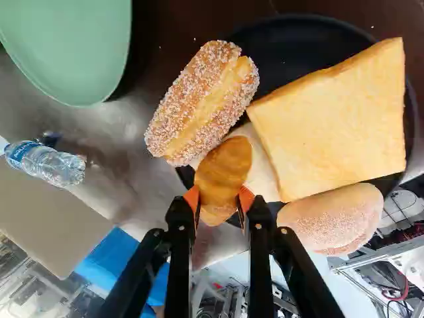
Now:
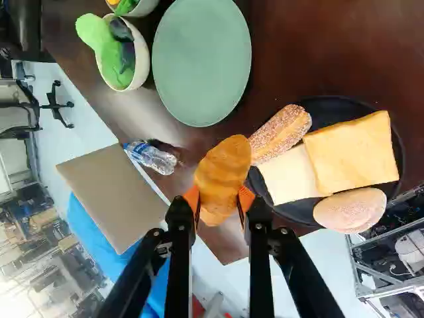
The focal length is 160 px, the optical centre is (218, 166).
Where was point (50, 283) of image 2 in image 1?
[32, 293]
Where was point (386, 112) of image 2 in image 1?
[399, 42]
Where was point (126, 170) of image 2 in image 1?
hidden
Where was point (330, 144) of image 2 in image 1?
[294, 118]
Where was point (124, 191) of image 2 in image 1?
[51, 203]
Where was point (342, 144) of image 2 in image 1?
[315, 116]
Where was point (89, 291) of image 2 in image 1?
[76, 292]
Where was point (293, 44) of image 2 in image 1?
out of view
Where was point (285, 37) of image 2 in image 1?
out of view
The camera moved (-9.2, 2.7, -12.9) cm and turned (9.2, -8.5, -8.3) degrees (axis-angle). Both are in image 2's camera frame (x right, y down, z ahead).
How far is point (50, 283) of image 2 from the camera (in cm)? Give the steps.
In image 1: (32, 293)
Lens distortion: too large to triangulate
Estimated depth ≈ 380.0 cm
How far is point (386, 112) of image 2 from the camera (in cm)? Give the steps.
In image 1: (399, 42)
Lens distortion: too large to triangulate
Estimated depth ≈ 21.7 cm
